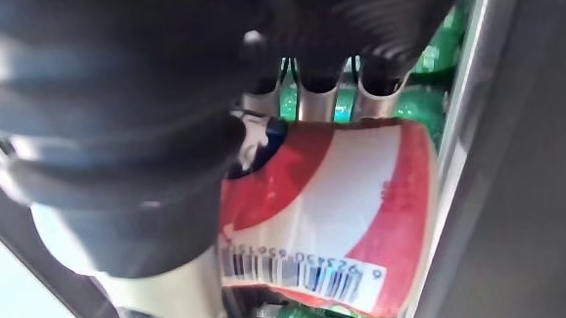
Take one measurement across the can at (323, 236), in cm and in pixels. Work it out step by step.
Real size ≈ 5.8 cm
Endpoints: (313, 306), (339, 125)
Apparent size = √((339 - 313)² + (306 - 125)²) = 183 px
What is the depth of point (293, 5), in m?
0.058
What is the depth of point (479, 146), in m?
0.155
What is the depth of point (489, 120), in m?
0.146
